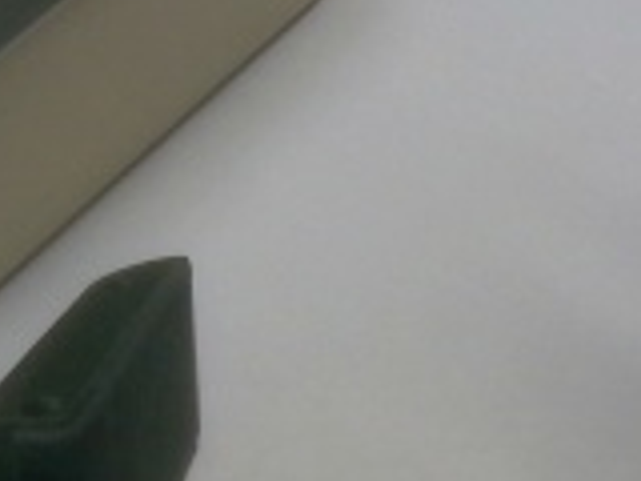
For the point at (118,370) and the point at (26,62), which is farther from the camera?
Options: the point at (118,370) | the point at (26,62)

the point at (26,62)

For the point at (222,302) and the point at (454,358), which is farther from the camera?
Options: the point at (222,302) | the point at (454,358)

the point at (222,302)

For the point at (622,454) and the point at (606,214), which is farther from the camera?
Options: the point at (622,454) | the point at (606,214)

the point at (606,214)

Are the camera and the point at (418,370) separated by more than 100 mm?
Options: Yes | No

Yes

